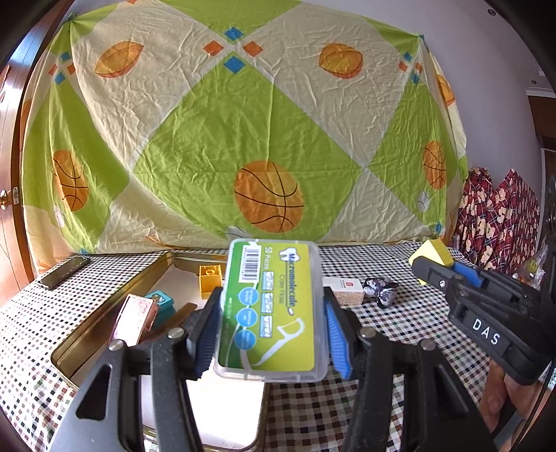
Measured from the camera, the farther of the basketball-print sheet seen at <264, 139> and the small white box seen at <342, 289> is the basketball-print sheet.
Pixel <427, 198> and the gold metal tray seen at <104, 313> are 802 mm apart.
The yellow toy brick seen at <209, 276> lies at a distance from the basketball-print sheet seen at <264, 139> of about 299 mm.
The pink box seen at <134, 318> lies at a distance from the small white box seen at <342, 289> of about 280 mm.
